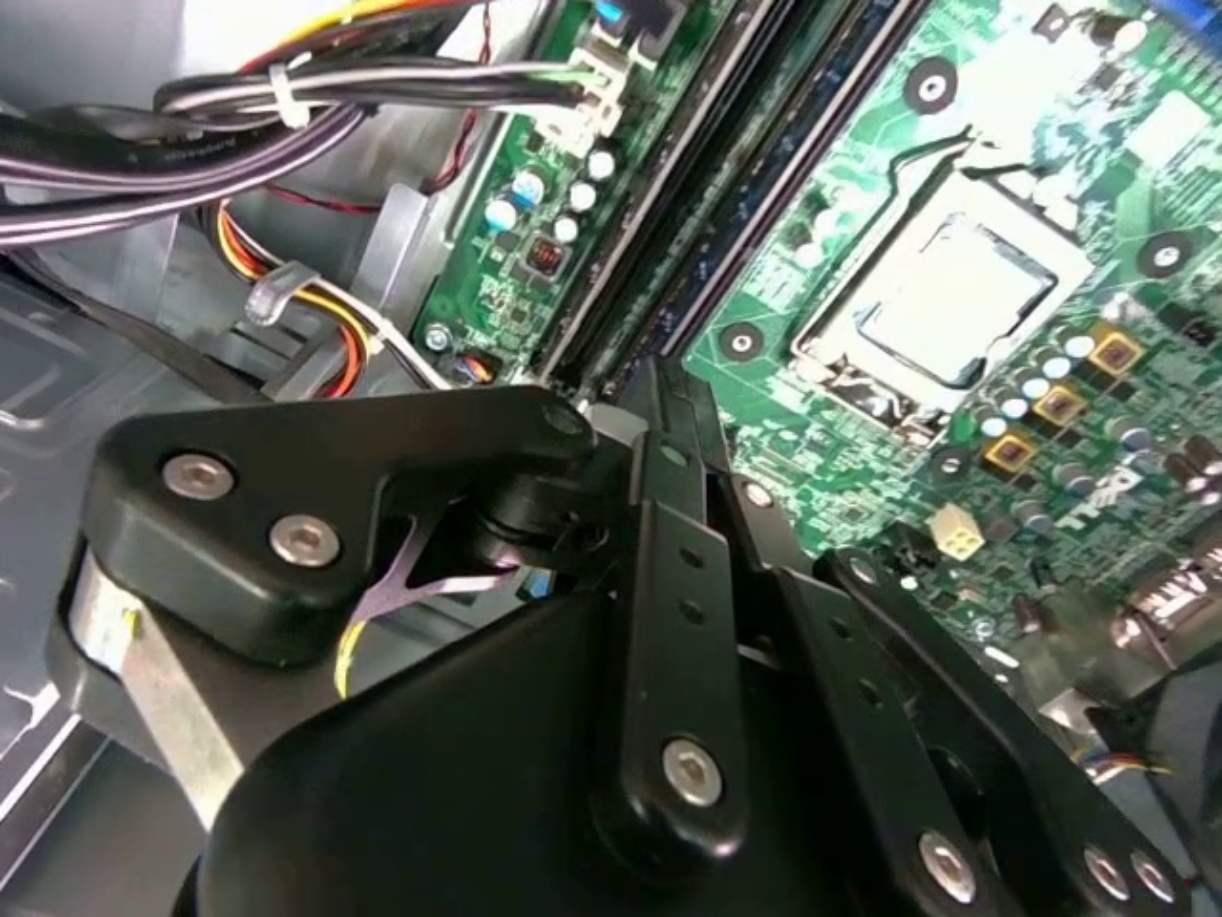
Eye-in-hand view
Input: For a 70 millimetres opening, is the CPU socket at 961,272 narrow enough?
Output: yes
Input: Give the depth of the CPU socket at 961,272 relative to the camera. Report lengths in millimeters. Answer in a sentence.
Output: Measured from the camera, the CPU socket at 961,272 is 188 millimetres away.
Input: need distance the CPU socket at 961,272 to the green motherboard at 961,358
Report lengths in millimeters. Answer in a sentence.
Output: The CPU socket at 961,272 and the green motherboard at 961,358 are 24 millimetres apart.
